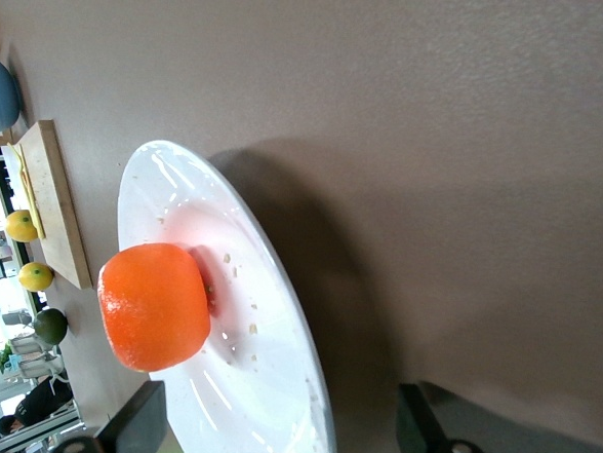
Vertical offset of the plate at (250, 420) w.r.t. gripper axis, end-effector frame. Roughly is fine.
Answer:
Down by 5 cm.
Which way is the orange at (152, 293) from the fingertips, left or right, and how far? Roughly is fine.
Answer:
Left by 7 cm.
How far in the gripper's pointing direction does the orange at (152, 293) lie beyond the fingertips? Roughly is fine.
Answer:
5 cm.
